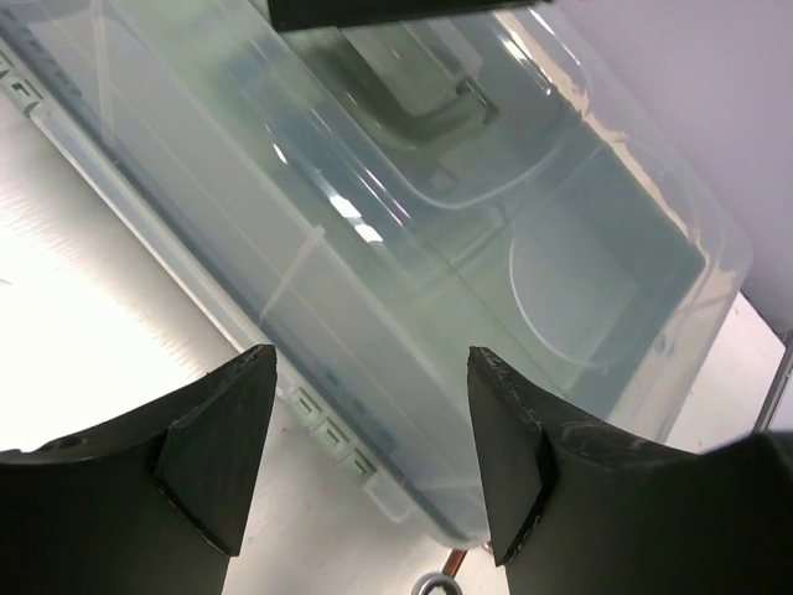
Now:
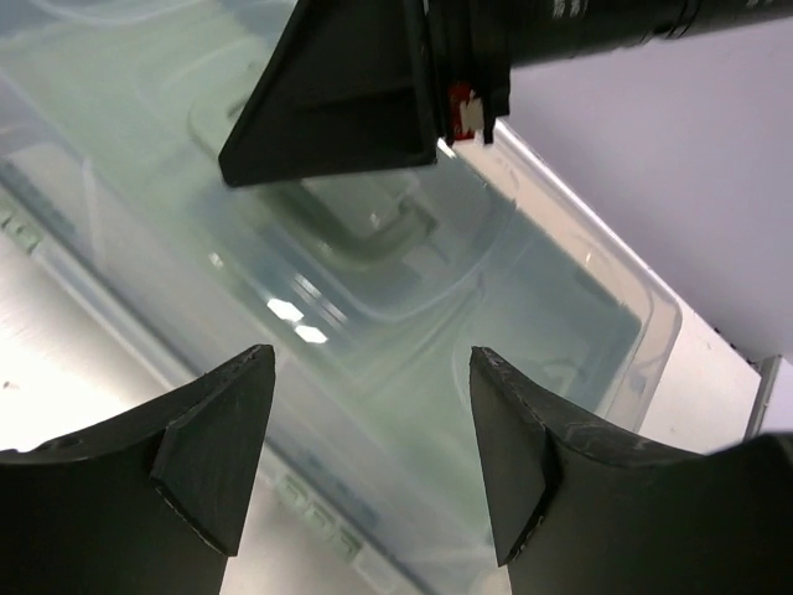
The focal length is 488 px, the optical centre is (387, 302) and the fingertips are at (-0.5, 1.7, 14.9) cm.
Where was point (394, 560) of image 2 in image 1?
[410, 487]
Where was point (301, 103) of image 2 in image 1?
out of view
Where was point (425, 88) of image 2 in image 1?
out of view
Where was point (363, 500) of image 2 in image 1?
[383, 421]
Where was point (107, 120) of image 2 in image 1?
out of view
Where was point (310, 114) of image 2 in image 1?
out of view
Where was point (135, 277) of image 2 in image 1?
[148, 151]
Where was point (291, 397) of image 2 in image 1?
[314, 299]
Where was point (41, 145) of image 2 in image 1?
out of view
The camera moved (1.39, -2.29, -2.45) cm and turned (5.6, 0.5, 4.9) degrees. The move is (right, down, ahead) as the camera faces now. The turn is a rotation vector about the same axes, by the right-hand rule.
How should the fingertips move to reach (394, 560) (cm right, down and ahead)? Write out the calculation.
Same point in image 1: (410, 487)
Lens distortion: small
With the camera's turn undone = (410, 487) rotated by (-5.6, -0.5, -4.9) degrees = (425, 541)
Disparity in x = 425 - 394 = 31 px
Pixels from centre = 425 - 387 = 38 px
Depth = (focal length × move right - pixels from centre × move ahead) / disparity = (488 × 1.39 - 38 × (-2.45)) / 31 = (678.32 - (-93.1)) / 31 = 771.42 / 31 = 24.9 cm
Right of the camera = (x - centre x) × depth / focal length = (394 - 387) × 24.9 / 488 = 0.4 cm
Down from the camera = (y - centre y) × depth / focal length = (560 - 302) × 24.9 / 488 = 13.2 cm
Offset = (right, down, depth) - fingertips = (0.4, 13.2, 24.9) - (-0.5, 1.7, 14.9) = (0.9, 11.5, 10.0) cm
Between the fingers? no
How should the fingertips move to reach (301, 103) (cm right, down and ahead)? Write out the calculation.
Same point in image 1: out of view, so can't triangulate
Depth by eye ≈ 15.3 cm
Right of the camera = (x - centre x) × depth / focal length = (301 - 387) × 15.3 / 488 = -2.7 cm
Down from the camera = (y - centre y) × depth / focal length = (103 - 302) × 15.3 / 488 = -6.2 cm
Offset = (right, down, depth) - fingertips = (-2.7, -6.2, 15.3) - (-0.5, 1.7, 14.9) = (-2.2, -7.9, 0.4) cm
Between the fingers? no
